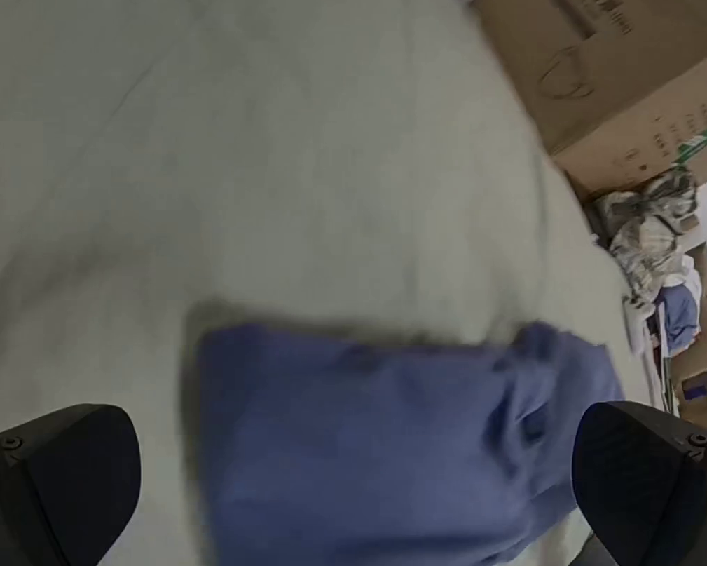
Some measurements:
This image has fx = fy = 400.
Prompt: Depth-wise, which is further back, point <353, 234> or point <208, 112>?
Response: Point <353, 234>.

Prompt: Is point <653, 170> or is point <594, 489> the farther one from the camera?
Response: Point <653, 170>, by depth.

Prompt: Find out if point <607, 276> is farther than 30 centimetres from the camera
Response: Yes

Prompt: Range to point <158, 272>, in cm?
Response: Close to 17.4 centimetres.

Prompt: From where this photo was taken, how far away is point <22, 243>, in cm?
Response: Maybe 13.4 centimetres.

